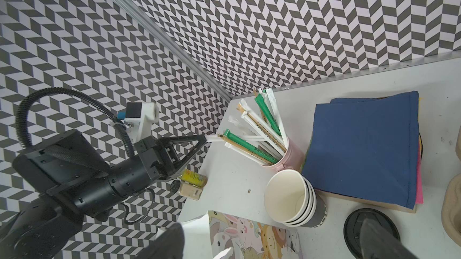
Operator: Do you need to move left to be aligned with the pink holder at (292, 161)? Write 1 for yes and 0 for no.
Robot: 0
Operator: The black lid at (363, 214): nearer than 0.18 meters to the end effector's fingertips? Write 1 for yes and 0 for no.
Robot: 0
Operator: i need the depth for the pink holder
Give it in meters.
Robot: 0.414 meters
